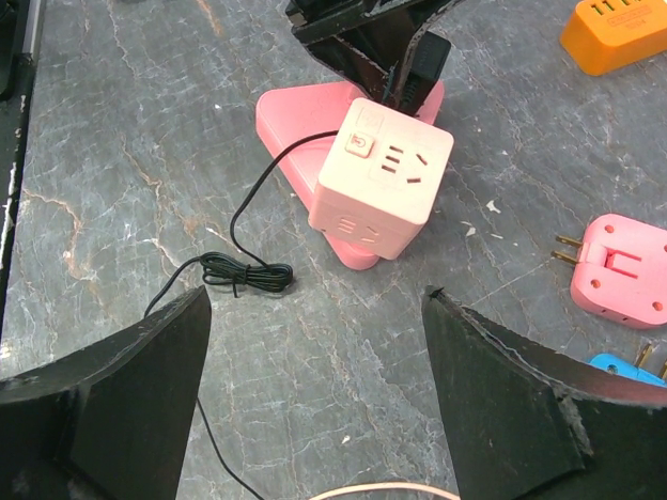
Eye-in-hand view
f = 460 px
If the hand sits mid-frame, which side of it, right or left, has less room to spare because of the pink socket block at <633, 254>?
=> right
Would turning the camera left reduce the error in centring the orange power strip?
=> no
